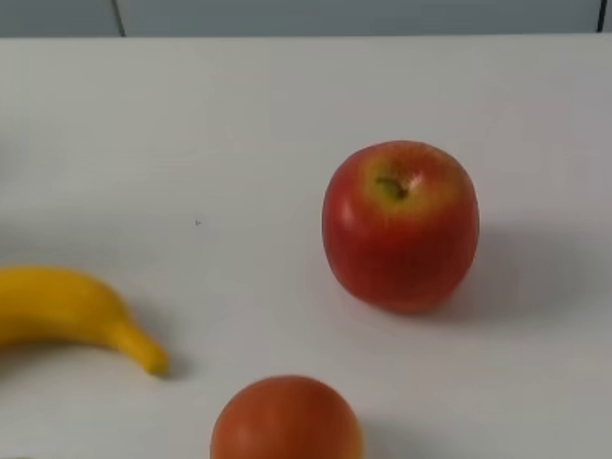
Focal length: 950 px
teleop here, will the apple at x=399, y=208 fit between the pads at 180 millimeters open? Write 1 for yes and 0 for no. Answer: 1
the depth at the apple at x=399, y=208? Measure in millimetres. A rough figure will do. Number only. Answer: 446
